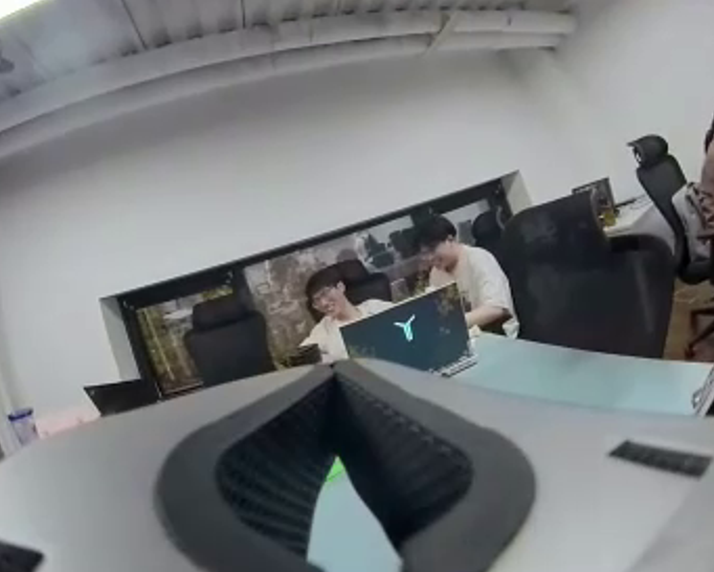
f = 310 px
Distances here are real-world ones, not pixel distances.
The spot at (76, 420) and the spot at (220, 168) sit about 169 cm from each other.
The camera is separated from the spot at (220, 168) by 191 cm.
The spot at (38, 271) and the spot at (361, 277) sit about 220 cm from each other.
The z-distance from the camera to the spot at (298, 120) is 203 cm.
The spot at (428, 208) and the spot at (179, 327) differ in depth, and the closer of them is the spot at (179, 327).
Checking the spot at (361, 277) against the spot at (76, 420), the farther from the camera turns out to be the spot at (361, 277).
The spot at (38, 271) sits 156 cm from the camera.
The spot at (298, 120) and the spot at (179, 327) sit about 178 cm from each other.
